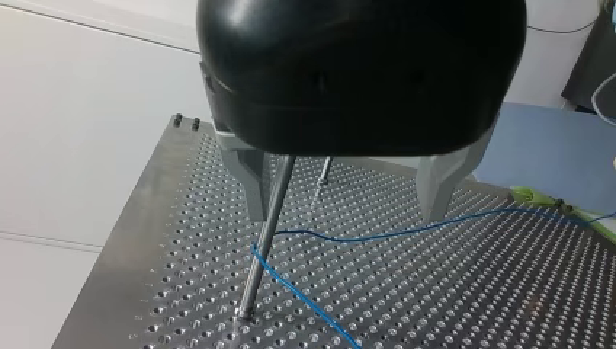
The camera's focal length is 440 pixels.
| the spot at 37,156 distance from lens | 48.9 inches |
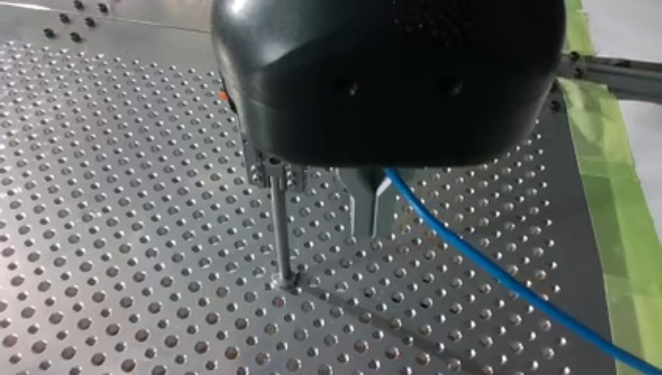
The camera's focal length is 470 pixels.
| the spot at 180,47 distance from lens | 19.8 inches |
